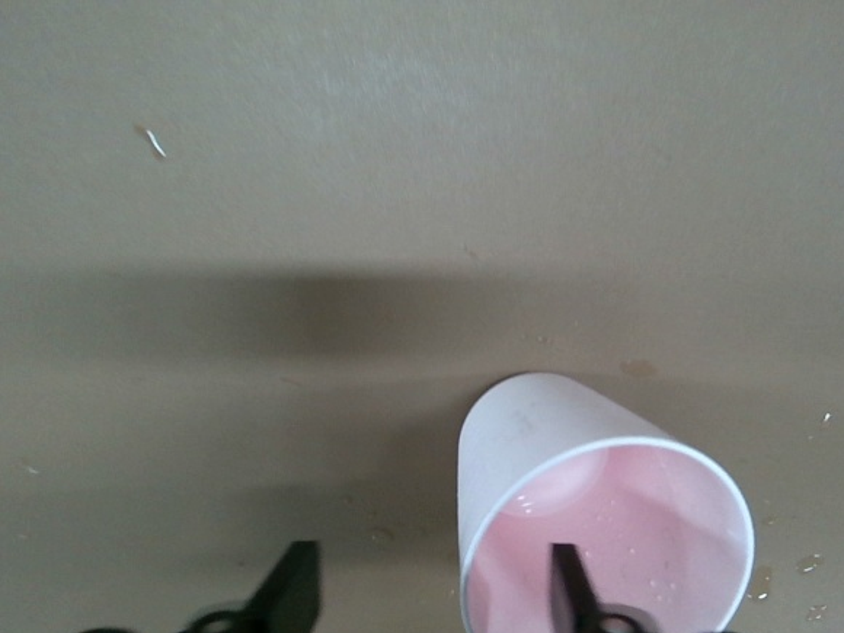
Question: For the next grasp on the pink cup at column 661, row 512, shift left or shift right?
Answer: right

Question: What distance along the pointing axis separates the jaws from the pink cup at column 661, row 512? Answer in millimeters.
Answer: 17 mm

